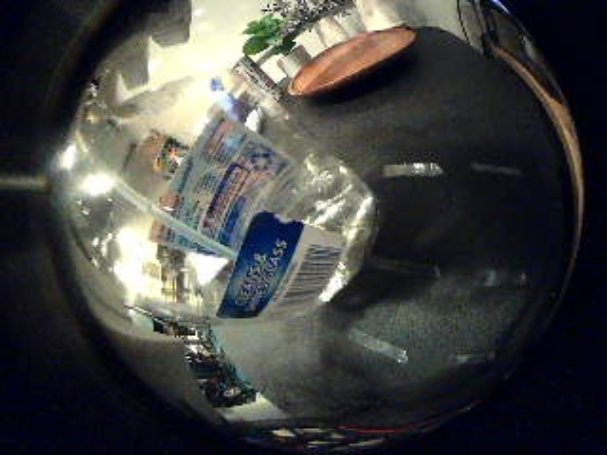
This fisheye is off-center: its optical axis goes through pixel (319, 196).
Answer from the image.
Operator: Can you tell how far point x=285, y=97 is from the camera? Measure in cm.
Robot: about 36.3cm
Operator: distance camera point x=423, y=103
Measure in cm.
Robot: about 11.8cm
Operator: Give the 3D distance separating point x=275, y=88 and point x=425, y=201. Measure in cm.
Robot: about 48.9cm
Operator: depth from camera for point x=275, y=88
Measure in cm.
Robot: about 36.7cm
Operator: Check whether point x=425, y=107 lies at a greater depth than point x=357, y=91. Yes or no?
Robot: no
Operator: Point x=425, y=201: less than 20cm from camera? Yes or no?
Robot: yes
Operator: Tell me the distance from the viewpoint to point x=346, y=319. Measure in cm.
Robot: about 8.6cm
